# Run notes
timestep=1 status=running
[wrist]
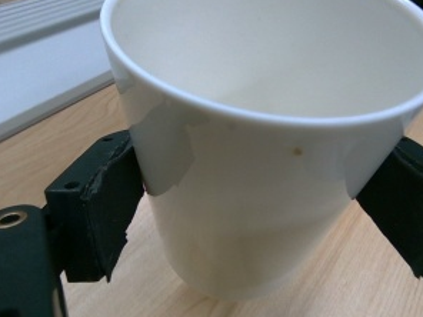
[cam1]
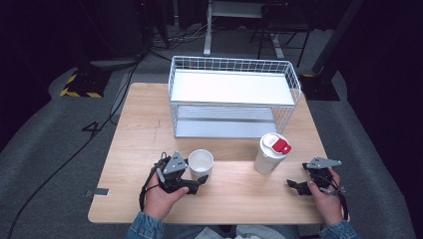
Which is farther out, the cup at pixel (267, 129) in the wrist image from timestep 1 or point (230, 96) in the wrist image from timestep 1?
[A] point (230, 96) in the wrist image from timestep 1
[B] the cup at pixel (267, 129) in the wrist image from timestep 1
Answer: [A]
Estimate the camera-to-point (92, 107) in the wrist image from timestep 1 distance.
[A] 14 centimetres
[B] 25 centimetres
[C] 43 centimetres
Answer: [B]
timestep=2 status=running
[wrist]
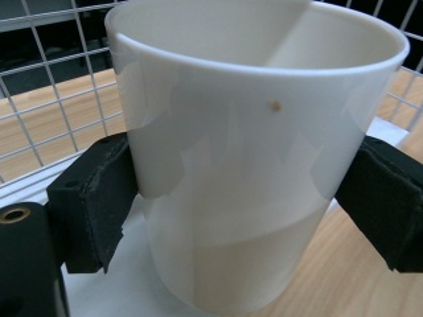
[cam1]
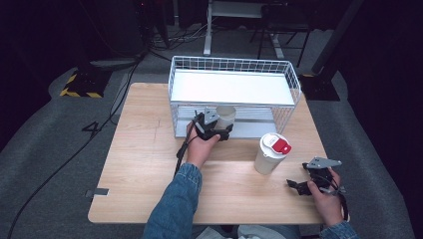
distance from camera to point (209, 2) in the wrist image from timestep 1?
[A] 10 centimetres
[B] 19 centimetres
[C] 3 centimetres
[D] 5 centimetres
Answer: [A]
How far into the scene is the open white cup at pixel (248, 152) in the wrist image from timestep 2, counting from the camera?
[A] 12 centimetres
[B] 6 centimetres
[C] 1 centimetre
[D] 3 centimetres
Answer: [B]
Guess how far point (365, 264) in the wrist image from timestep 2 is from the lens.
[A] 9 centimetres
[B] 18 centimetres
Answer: [B]
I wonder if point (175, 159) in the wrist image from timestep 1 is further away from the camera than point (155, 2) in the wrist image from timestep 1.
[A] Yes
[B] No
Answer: [B]
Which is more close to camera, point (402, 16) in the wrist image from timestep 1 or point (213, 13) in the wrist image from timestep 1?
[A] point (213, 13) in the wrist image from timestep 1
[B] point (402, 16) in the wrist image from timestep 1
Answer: [B]
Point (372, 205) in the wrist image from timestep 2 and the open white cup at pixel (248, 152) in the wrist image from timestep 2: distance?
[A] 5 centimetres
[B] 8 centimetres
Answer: [A]
